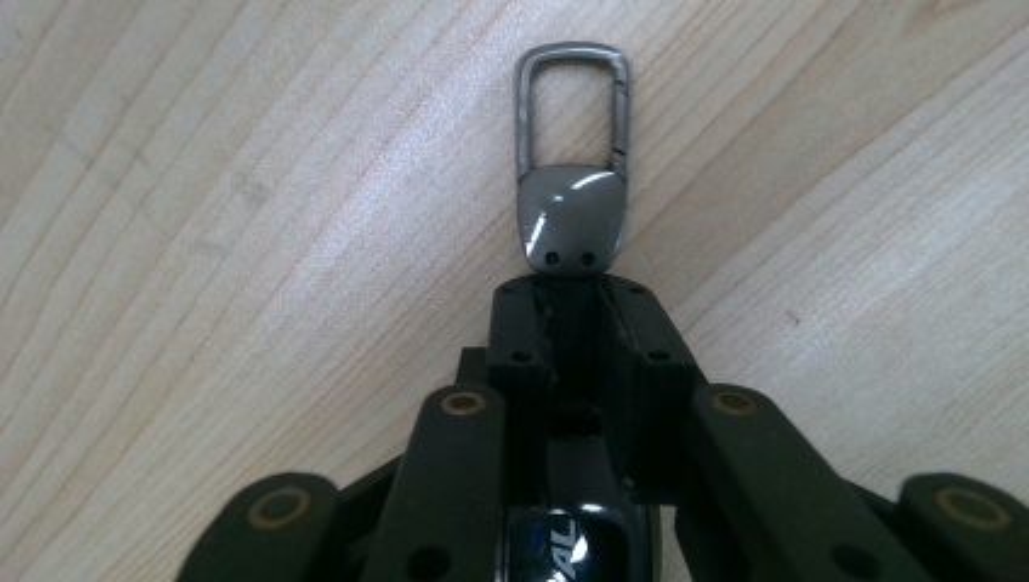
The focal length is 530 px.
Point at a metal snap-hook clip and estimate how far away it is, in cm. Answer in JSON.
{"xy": [573, 197], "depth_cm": 8.6}
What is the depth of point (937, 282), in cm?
10.7
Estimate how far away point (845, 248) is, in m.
0.106
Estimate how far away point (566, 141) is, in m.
0.104
